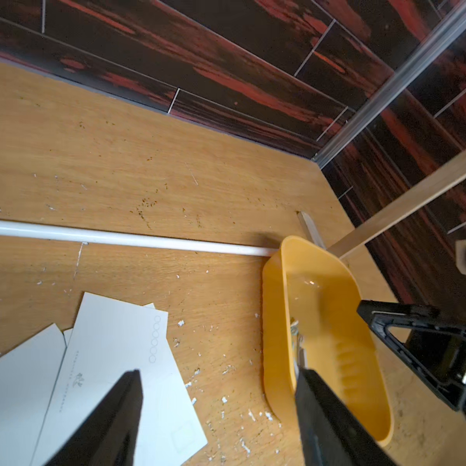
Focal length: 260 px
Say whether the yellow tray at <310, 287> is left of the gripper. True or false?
False.
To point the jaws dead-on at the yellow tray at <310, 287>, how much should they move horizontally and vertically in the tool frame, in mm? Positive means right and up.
[166, -190]
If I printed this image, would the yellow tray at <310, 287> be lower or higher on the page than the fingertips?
Higher.
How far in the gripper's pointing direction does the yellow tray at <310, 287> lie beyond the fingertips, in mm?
304
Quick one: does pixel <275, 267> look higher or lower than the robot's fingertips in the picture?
Higher.
